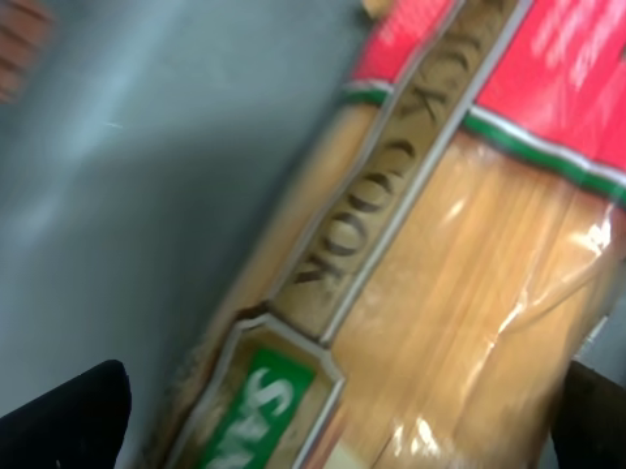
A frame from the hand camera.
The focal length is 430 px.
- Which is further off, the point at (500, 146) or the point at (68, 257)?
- the point at (68, 257)
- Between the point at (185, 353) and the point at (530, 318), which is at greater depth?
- the point at (185, 353)
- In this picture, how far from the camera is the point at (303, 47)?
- 0.118 m
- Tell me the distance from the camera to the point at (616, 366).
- 0.102 m
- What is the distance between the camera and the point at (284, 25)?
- 0.119 m
